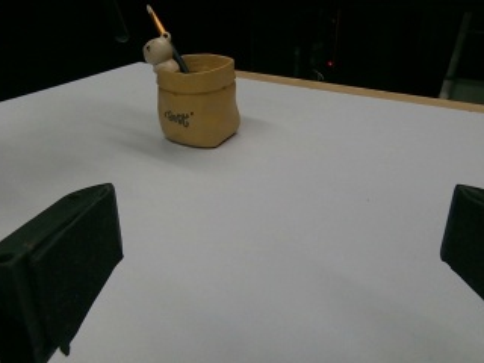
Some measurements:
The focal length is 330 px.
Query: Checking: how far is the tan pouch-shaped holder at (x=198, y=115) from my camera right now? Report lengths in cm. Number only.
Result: 31.2
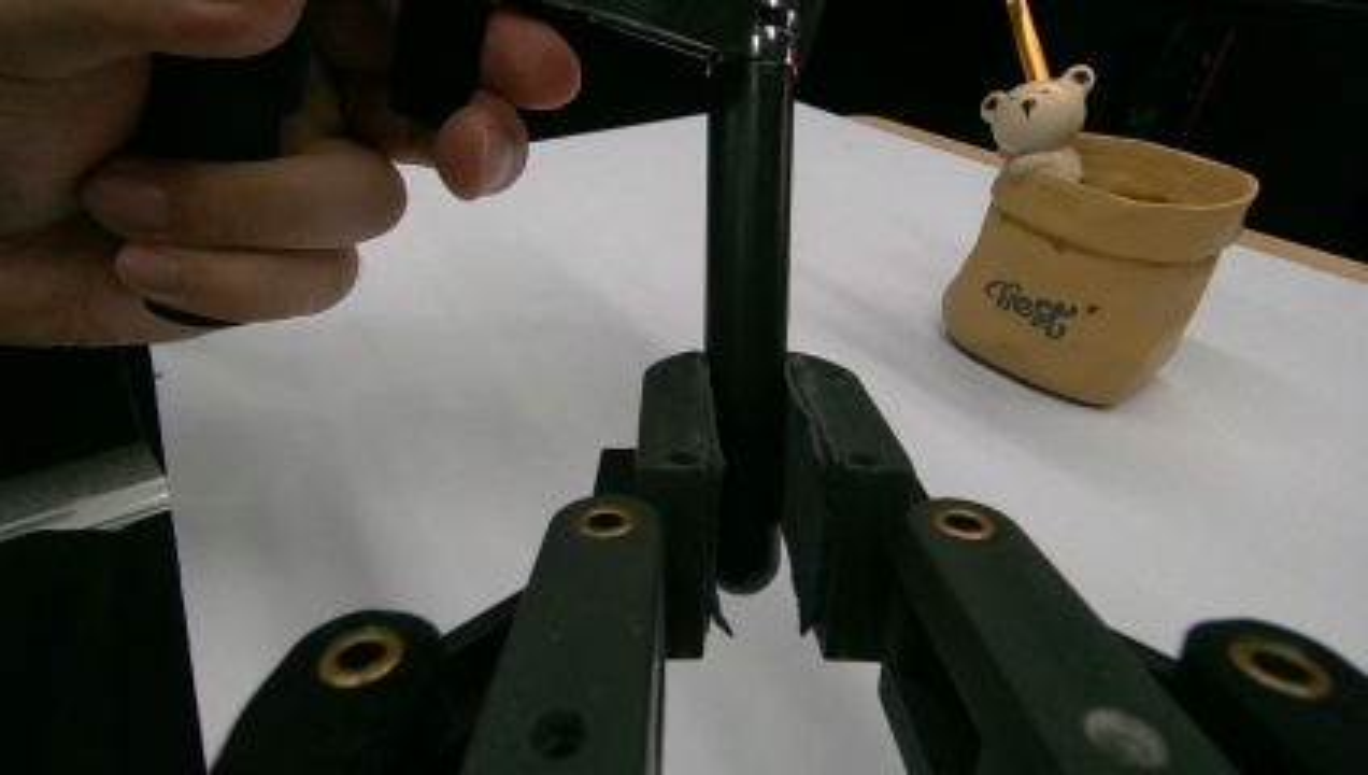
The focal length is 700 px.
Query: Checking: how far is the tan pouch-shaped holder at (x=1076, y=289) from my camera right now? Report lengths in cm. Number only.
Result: 23.4
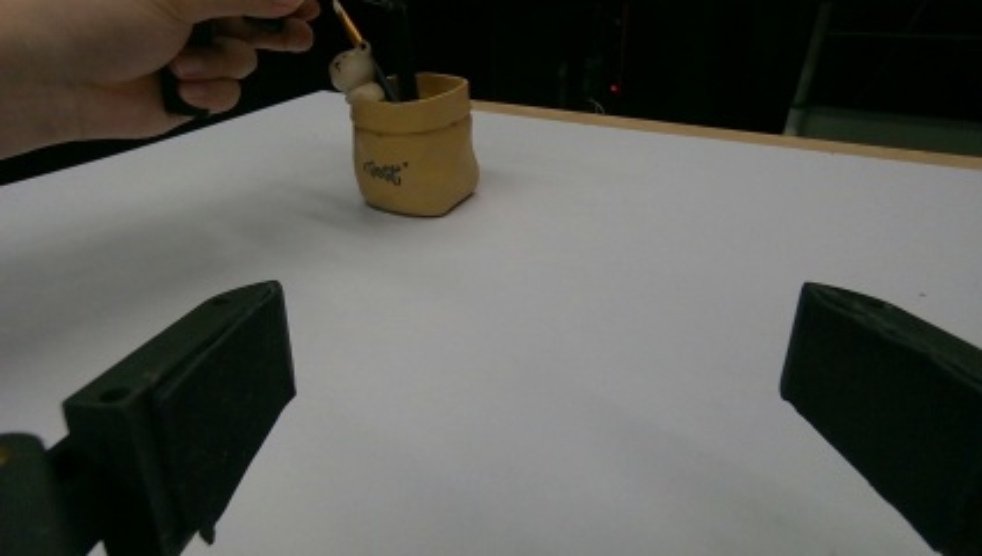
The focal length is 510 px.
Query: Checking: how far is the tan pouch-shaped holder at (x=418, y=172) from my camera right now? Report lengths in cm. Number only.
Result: 31.5
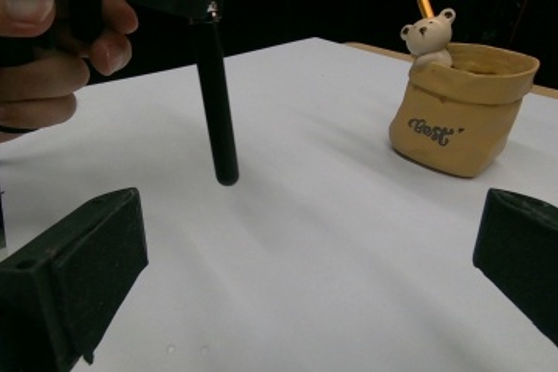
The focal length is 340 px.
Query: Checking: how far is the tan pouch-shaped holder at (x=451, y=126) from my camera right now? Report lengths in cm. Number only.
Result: 22.8
